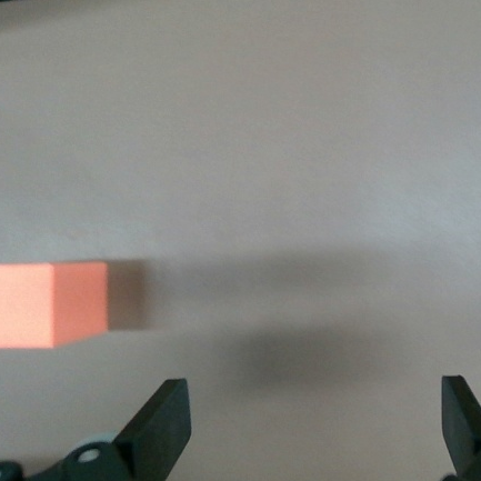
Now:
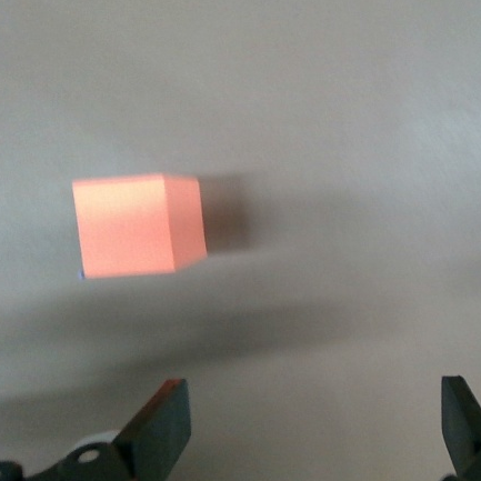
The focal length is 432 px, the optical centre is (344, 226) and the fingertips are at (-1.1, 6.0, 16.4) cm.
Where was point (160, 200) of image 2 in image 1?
[44, 286]
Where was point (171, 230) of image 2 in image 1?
[52, 312]
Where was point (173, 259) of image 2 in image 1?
[53, 337]
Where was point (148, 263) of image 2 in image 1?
[27, 341]
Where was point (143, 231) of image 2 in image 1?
[27, 312]
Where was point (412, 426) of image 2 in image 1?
out of view
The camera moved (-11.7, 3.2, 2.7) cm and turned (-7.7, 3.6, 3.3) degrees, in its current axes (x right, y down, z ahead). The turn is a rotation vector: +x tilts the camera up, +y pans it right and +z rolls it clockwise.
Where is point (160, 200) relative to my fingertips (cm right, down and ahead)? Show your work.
Match in image 1: (44, 286)
Lens distortion: small
Without the rotation = (44, 286) rotated by (7.7, -3.6, -3.3) degrees = (9, 248)
Parallax in x = 9 - 160 = -151 px
Pixels from centre = 9 - 344 = -335 px
Depth = (focal length · move right - pixels from centre · move ahead) / parallax = (432 · (-11.7) - (-335) · 2.7) / (-151) = (-5054.4 - (-904.5)) / (-151) = -4149.9 / (-151) = 27.5 cm
Right of the camera = (x - centre x) · depth / focal length = (160 - 344) · 27.5 / 432 = -11.7 cm
Down from the camera = (y - centre y) · depth / focal length = (200 - 226) · 27.5 / 432 = -1.7 cm
From the fingertips = (right, down, depth) - fingertips = (-11.7, -1.7, 27.5) - (-1.1, 6.0, 16.4) = (-10.6, -7.7, 11.1) cm
Would closing now pinch that exact spot? no
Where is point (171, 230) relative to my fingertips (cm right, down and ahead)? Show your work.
Match in image 1: (52, 312)
Lens distortion: small
Without the rotation = (52, 312) rotated by (7.7, -3.6, -3.3) degrees = (21, 273)
Parallax in x = 21 - 171 = -150 px
Pixels from centre = 21 - 344 = -323 px
Depth = (focal length · move right - pixels from centre · move ahead) / parallax = (432 · (-11.7) - (-323) · 2.7) / (-150) = (-5054.4 - (-872.1)) / (-150) = -4182.3 / (-150) = 27.9 cm
Right of the camera = (x - centre x) · depth / focal length = (171 - 344) · 27.9 / 432 = -11.2 cm
Down from the camera = (y - centre y) · depth / focal length = (230 - 226) · 27.9 / 432 = 0.3 cm
From the fingertips = (right, down, depth) - fingertips = (-11.2, 0.3, 27.9) - (-1.1, 6.0, 16.4) = (-10.1, -5.7, 11.5) cm
Would closing now pinch that exact spot? no
